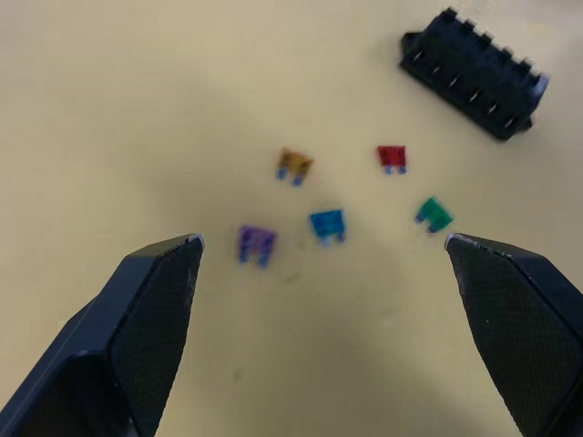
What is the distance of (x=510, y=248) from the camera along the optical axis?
0.08m

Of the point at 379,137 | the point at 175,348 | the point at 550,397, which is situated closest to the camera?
the point at 550,397

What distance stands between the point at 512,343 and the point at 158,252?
0.08 meters

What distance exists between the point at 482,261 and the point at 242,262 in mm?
114

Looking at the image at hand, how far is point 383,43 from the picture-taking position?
26.4cm

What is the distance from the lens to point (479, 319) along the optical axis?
0.277 feet

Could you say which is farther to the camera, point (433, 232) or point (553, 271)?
point (433, 232)

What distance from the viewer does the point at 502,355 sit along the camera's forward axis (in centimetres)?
7.5

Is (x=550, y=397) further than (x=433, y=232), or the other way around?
(x=433, y=232)

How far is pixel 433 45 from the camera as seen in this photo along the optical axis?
0.24 meters

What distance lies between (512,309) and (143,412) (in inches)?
2.96

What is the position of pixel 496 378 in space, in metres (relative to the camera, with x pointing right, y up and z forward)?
(0.044, -0.035, 0.077)

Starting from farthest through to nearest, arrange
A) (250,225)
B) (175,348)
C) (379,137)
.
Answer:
(379,137) > (250,225) > (175,348)

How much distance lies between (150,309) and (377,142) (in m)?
0.19

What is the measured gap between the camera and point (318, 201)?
19.8cm

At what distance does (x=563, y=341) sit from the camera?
0.06m

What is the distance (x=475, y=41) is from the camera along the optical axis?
242 millimetres

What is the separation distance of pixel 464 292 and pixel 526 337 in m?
0.02

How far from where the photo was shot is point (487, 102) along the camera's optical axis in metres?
0.24

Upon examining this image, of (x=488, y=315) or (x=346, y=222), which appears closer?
(x=488, y=315)

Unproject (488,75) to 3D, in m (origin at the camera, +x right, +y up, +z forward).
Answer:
(0.129, 0.093, 0.234)

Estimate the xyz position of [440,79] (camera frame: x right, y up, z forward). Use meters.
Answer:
(0.103, 0.096, 0.249)

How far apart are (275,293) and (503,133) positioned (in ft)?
0.64
